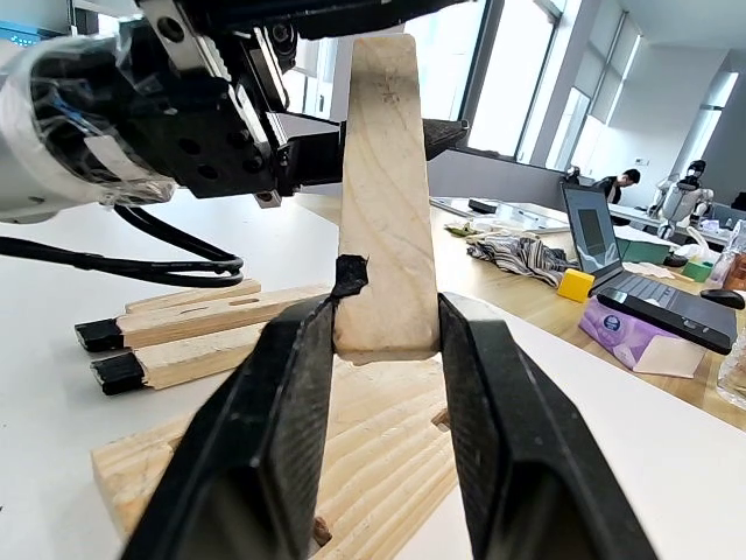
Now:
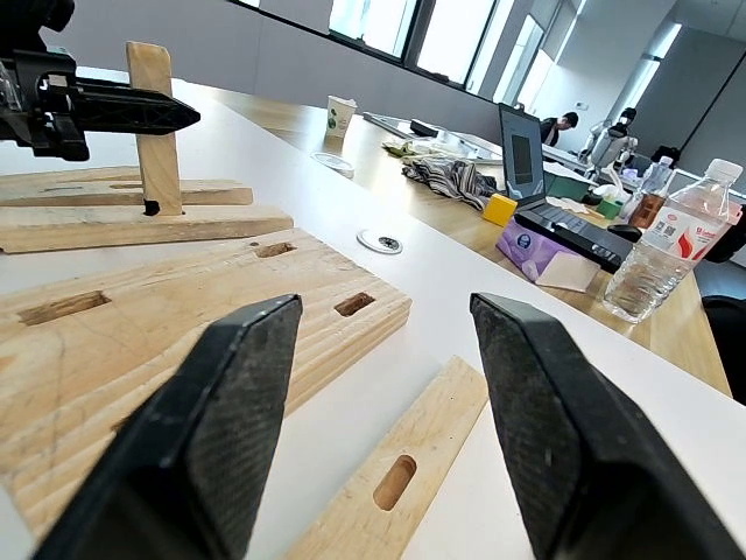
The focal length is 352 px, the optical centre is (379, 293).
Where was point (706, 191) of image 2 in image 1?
out of view
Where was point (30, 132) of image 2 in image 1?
moved
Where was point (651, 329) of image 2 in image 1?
out of view
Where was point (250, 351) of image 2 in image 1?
on the gripper
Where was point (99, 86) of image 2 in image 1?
moved
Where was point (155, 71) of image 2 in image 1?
moved
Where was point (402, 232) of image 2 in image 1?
hidden
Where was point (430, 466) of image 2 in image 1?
out of view
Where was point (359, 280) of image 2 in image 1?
hidden
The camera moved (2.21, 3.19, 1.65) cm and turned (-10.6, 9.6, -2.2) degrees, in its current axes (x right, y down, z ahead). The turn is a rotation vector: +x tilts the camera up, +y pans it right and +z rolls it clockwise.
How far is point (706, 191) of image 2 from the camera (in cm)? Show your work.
In image 1: out of view, so can't triangulate
Estimated depth ≈ 41.0 cm
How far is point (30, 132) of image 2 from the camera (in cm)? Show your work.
In image 1: it moved, so can't triangulate
Estimated depth ≈ 21.2 cm
